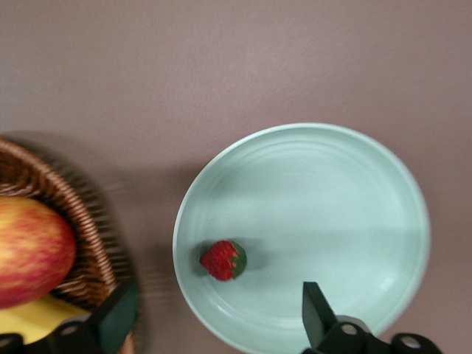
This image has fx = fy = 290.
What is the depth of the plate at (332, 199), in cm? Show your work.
Physical span ≈ 19.8 cm
Edges: (174, 266), (426, 207)
Span in pixels = √((426 − 174)² + (266 − 207)²) = 259 px
Distance = focal length × physical span / span in pixels = 290 × 19.8 / 259 = 22.2 cm
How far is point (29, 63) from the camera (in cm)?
21.8
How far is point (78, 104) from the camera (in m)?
0.224
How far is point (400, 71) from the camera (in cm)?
22.0
